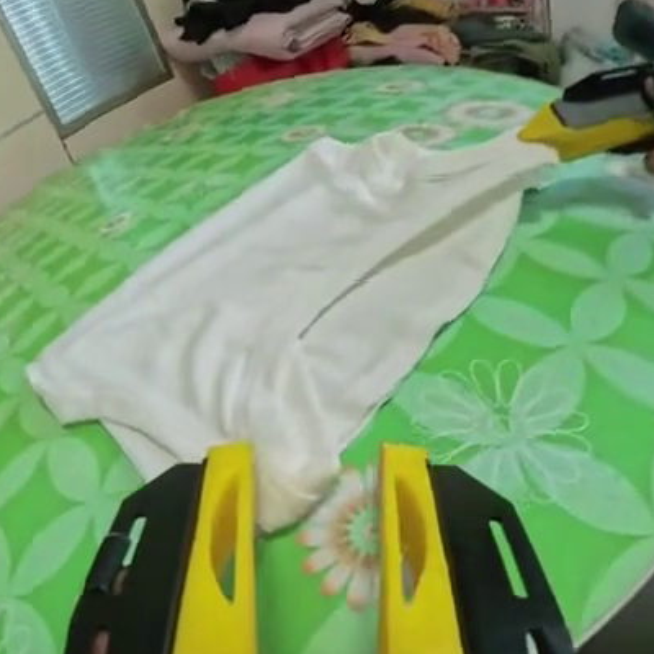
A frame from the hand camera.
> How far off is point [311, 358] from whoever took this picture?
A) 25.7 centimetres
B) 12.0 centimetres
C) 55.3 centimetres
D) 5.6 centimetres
A
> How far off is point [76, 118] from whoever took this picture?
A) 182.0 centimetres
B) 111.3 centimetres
B
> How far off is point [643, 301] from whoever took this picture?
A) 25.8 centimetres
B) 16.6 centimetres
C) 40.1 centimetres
A
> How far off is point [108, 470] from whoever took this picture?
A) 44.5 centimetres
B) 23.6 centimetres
B
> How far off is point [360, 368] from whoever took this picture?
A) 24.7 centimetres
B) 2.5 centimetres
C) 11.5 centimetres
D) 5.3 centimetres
A
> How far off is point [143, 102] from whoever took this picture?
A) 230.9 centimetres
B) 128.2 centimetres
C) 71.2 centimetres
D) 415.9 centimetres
B
